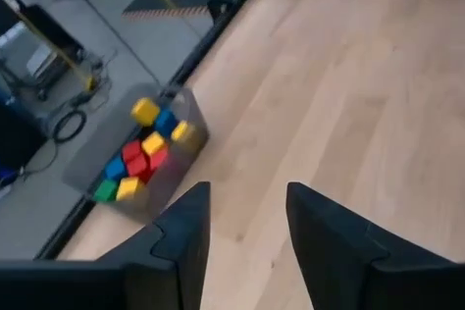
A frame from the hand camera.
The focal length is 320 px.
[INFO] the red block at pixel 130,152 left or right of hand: left
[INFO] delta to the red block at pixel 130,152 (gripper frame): left 14.6 cm, down 12.3 cm and forward 36.3 cm
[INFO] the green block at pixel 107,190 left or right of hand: left
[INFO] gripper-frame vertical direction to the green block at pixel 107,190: down
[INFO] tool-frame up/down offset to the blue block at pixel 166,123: down 8.7 cm
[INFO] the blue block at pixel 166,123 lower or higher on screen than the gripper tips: higher
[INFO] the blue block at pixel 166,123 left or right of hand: left
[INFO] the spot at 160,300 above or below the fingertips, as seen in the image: below
